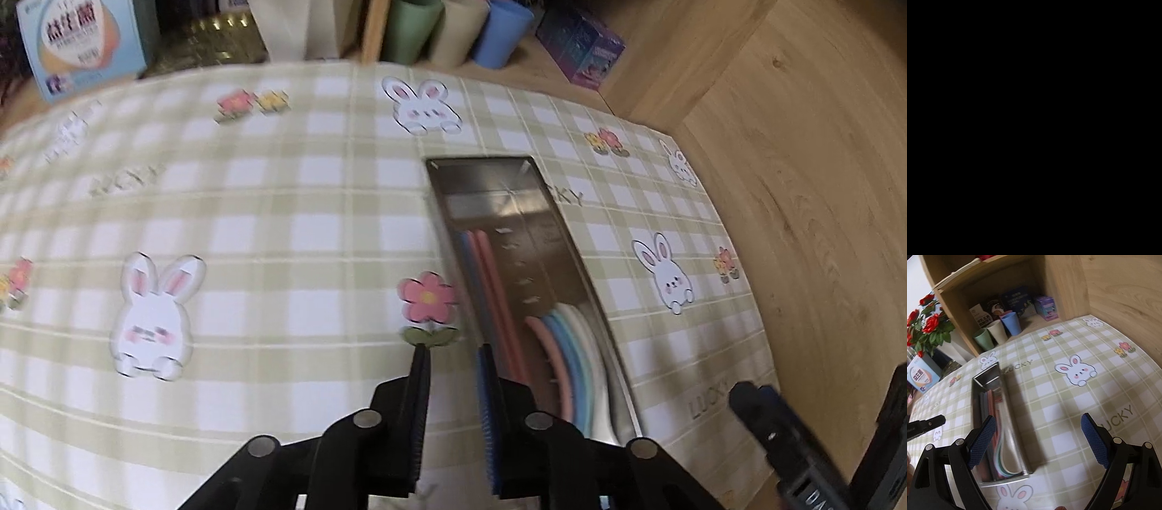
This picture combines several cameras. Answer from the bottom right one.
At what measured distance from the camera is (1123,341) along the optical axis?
0.927 ft

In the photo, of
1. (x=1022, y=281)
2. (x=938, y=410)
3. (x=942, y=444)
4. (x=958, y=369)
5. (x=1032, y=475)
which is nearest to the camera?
(x=1032, y=475)

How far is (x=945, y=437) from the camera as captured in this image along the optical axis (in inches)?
10.50

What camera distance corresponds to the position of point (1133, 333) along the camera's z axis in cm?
25.7

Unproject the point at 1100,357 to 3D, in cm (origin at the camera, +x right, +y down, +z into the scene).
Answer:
(16.9, -6.6, 27.4)

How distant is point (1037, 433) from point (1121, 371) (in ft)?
0.76

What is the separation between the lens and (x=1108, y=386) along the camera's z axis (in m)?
0.22

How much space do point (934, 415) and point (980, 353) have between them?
338 mm

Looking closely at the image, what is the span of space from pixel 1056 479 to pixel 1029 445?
80mm

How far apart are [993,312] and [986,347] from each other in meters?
0.22

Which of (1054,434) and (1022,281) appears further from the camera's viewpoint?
(1022,281)

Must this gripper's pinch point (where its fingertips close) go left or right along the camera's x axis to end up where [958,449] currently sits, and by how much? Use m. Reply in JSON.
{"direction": "left", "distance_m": 0.054}

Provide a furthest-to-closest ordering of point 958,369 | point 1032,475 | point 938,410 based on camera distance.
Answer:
point 958,369, point 938,410, point 1032,475

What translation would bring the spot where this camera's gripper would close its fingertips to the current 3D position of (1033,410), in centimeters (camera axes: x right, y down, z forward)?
(-0.6, 1.7, 11.3)

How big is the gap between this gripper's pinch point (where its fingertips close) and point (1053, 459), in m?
0.10

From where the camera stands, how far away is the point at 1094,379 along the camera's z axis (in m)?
0.24

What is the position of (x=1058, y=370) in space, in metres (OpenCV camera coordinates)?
(0.057, -0.028, 0.290)

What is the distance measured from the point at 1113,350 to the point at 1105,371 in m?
0.09

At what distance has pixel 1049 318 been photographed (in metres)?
0.54

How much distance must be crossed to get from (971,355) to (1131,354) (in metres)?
0.62

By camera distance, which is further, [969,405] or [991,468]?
[969,405]

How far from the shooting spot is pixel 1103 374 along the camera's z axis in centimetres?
24.1

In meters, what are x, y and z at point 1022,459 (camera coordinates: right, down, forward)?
(-0.018, 0.110, 0.149)

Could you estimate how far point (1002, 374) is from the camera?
1.141 ft

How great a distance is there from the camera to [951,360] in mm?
681

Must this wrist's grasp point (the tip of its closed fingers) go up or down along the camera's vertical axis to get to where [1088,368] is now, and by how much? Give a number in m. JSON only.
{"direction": "up", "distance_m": 0.073}

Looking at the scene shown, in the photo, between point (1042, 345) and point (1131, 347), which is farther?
point (1042, 345)
